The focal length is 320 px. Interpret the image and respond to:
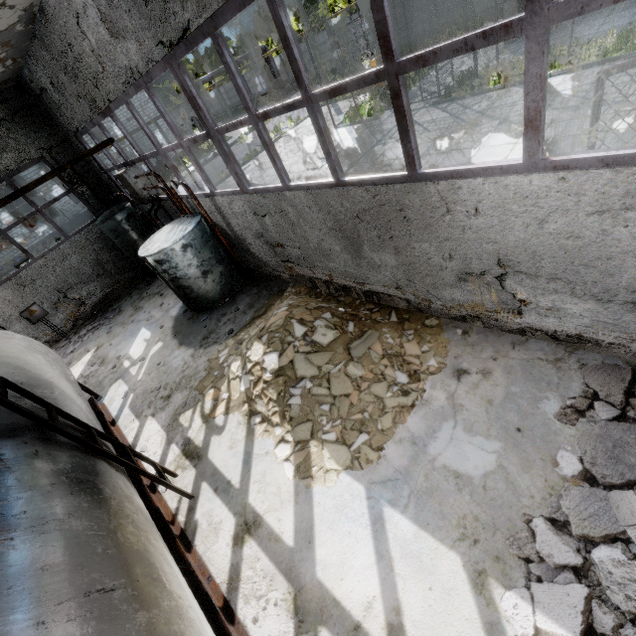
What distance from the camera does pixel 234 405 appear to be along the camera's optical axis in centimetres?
628

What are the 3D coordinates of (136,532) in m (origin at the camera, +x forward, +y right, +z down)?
(3.00, -1.71, 2.02)

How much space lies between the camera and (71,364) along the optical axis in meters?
10.6

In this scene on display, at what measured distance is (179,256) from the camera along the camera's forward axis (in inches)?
324

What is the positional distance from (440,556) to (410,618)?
65cm

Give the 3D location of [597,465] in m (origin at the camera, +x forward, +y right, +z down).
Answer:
(3.50, 3.08, 1.62)

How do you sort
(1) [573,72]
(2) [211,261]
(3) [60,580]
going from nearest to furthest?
1. (3) [60,580]
2. (2) [211,261]
3. (1) [573,72]

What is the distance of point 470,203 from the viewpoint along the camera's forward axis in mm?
3863

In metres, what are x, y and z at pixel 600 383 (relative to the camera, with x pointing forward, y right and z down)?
(4.04, 3.59, 0.83)

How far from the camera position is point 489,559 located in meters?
3.33

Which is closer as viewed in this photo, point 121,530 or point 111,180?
point 121,530

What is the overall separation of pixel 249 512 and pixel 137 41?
7.87 meters

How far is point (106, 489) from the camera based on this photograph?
3.34 meters

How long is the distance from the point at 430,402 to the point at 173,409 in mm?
5371

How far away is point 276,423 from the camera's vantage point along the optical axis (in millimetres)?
5484

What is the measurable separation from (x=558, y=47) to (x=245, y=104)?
1358 cm

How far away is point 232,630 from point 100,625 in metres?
2.46

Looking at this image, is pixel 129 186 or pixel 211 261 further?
pixel 129 186

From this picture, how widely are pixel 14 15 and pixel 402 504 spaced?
1113cm

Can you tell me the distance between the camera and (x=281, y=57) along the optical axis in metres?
40.5

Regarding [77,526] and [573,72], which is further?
[573,72]

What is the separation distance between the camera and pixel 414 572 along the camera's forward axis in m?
3.49

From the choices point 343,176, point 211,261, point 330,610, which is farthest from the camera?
point 211,261
